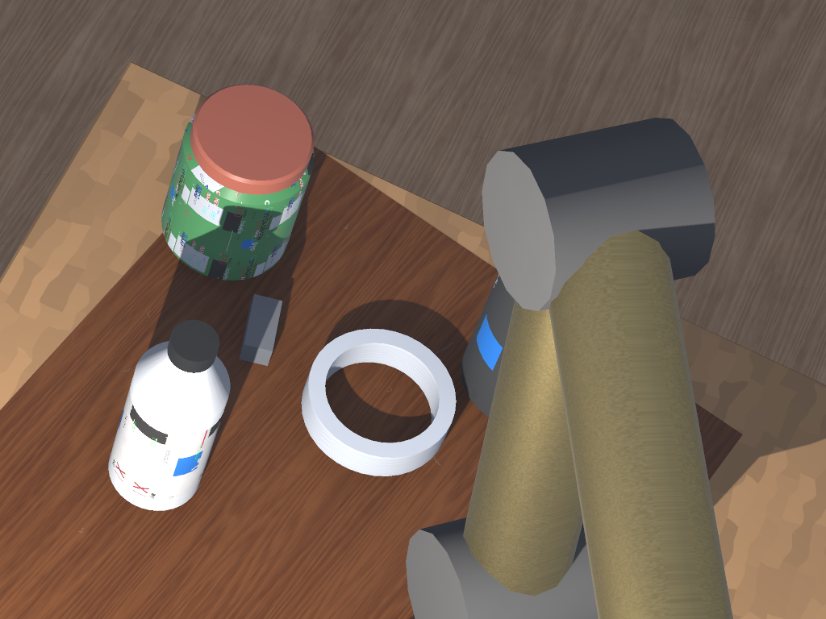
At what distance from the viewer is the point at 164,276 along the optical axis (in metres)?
2.397

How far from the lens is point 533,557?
6.673 feet

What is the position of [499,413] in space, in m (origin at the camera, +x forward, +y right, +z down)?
(1.977, 0.047, 0.057)

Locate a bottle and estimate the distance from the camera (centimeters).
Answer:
(170, 419), 220.9 centimeters

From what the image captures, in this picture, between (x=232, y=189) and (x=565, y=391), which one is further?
(x=232, y=189)

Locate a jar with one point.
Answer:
(238, 182)

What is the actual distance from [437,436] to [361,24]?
4.358ft

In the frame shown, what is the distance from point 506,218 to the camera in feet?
6.168

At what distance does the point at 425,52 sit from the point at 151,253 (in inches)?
49.15

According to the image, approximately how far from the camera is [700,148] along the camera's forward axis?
362.9cm

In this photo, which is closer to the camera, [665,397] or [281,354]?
[665,397]

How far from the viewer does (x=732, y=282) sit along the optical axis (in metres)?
3.547

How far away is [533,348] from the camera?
6.312ft

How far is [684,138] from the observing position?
187.2 centimetres

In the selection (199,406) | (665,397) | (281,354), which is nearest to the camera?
(665,397)

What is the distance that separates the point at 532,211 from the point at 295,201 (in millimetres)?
524

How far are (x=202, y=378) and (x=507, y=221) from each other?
0.376 meters

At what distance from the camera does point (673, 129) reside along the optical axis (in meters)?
1.879

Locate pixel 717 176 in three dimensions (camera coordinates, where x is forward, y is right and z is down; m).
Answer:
(3.614, 0.304, -0.132)
